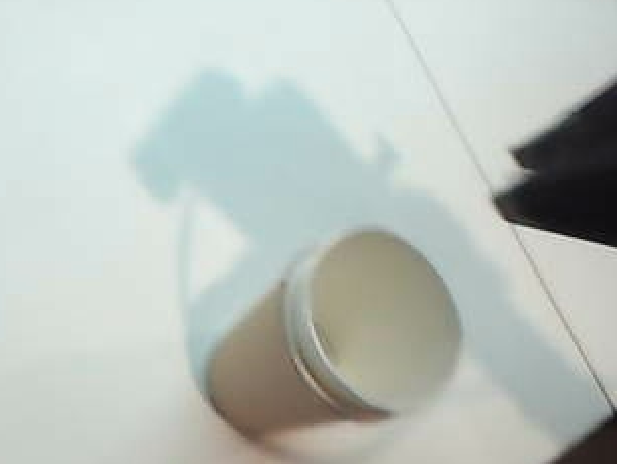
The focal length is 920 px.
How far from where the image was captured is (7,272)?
15.93 inches

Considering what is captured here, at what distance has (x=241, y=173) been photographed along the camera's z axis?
49.2 centimetres

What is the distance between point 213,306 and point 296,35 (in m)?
0.184

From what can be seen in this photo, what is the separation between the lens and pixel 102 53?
47.2 centimetres

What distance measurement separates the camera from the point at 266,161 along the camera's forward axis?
503mm

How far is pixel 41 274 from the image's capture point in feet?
1.353

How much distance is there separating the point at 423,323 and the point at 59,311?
0.536 feet

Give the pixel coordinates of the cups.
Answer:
(334, 355)

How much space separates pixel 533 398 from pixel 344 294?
199 mm

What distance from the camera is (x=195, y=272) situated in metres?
0.455

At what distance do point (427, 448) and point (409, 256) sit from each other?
6.10 inches

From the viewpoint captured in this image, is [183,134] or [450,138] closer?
[183,134]

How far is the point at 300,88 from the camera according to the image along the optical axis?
535 mm

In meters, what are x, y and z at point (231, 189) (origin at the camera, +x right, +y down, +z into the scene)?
(-0.041, -0.023, 0.484)

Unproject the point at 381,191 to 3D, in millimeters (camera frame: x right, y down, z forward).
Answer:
(42, -23, 539)

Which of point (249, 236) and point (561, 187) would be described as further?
point (249, 236)

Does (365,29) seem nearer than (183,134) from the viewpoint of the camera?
No

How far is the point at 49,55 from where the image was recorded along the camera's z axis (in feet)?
1.493
